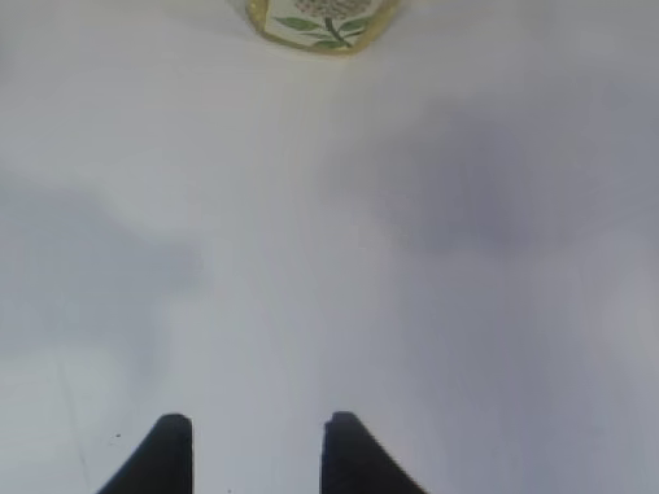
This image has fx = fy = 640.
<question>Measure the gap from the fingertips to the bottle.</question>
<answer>18.8 centimeters.</answer>
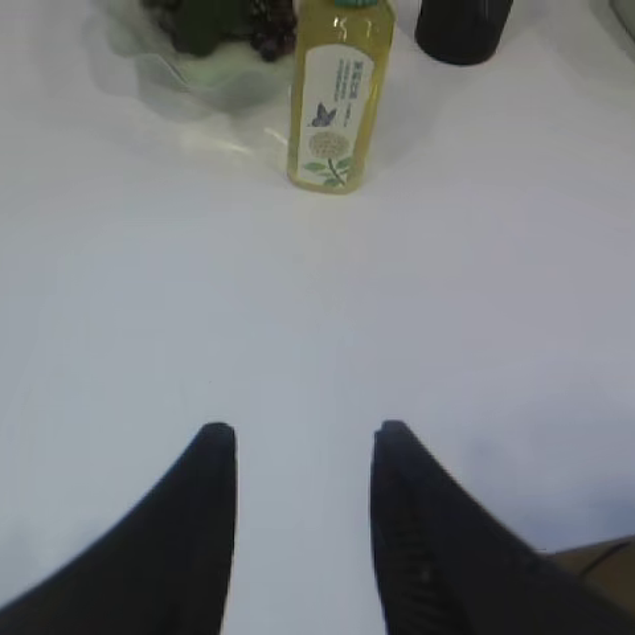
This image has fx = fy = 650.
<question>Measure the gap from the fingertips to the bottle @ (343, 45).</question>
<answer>33.9 centimeters.</answer>
